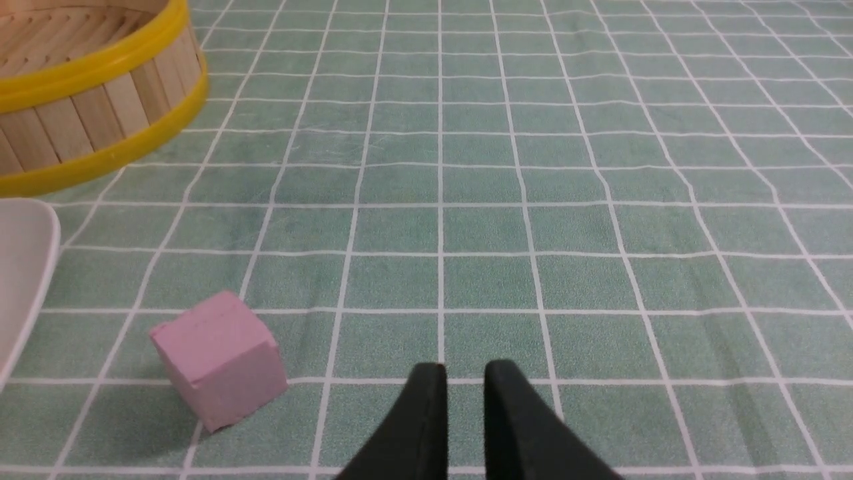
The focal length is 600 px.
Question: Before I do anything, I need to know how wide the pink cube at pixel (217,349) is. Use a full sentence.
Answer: The width of the pink cube at pixel (217,349) is 3.7 cm.

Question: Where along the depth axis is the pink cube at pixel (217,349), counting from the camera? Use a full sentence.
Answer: The pink cube at pixel (217,349) has a depth from the camera of 19.6 cm.

